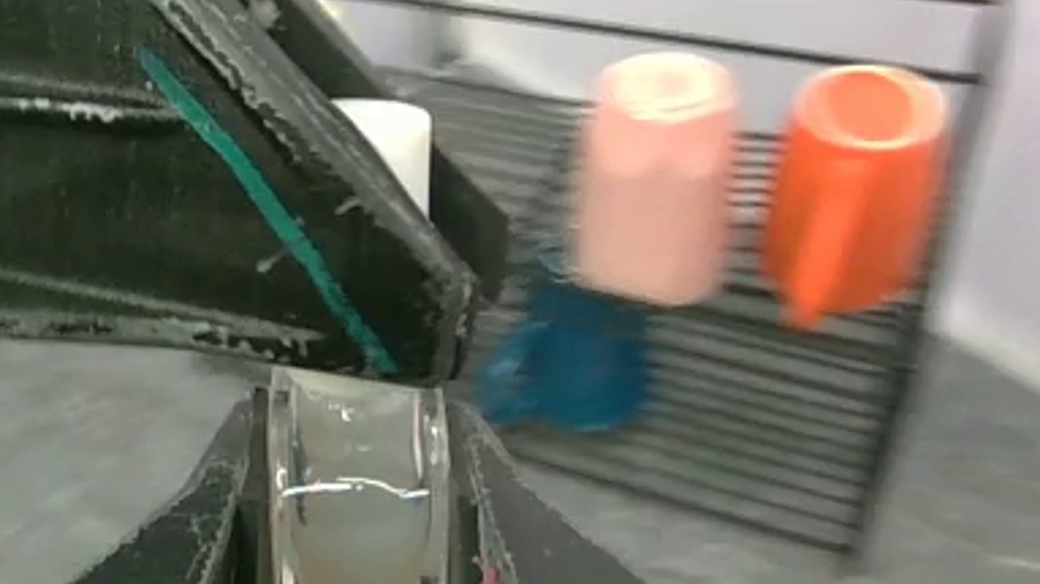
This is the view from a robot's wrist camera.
Suppose a toy car drives from the orange mug at 864,139 straight to the photo's right side. Does it have to cross the middle of the photo?
Answer:
no
If the arm swaps the places of the orange mug at 864,139 and the blue mug at 568,370, which way does the blue mug at 568,370 travel in the image, left or right?
Answer:
right
